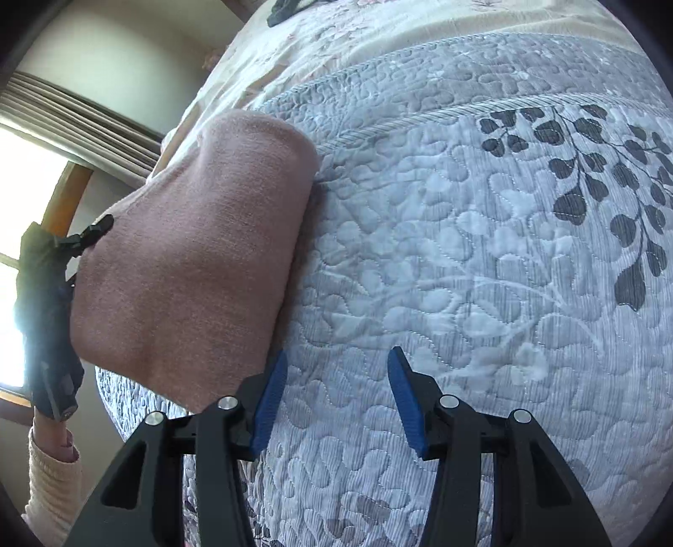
* **closest to lens, the point at <335, 271> or the point at <180, 130>:** point at <335, 271>
* **farther from viewpoint the point at <185, 235> vs the point at <385, 233>:** point at <385, 233>
* **the point at <238, 296> distance from lens (cm):** 18
* **depth at the point at <142, 334> (cm):** 14
* **the point at <157, 269> depth estimate (cm):** 15
